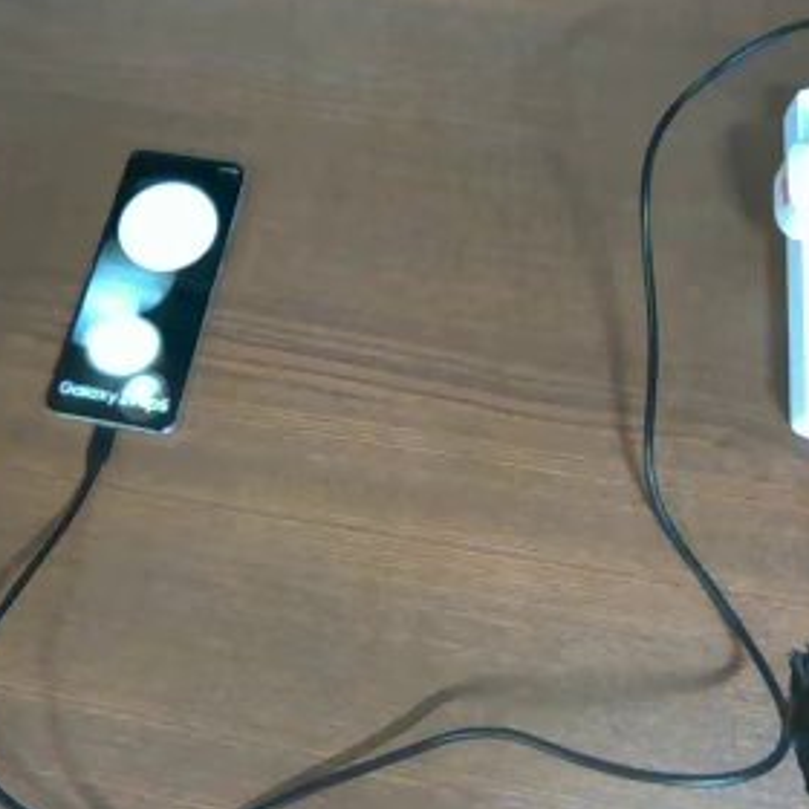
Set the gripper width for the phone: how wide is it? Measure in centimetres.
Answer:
About 6.9 cm.
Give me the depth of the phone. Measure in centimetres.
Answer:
About 50.8 cm.
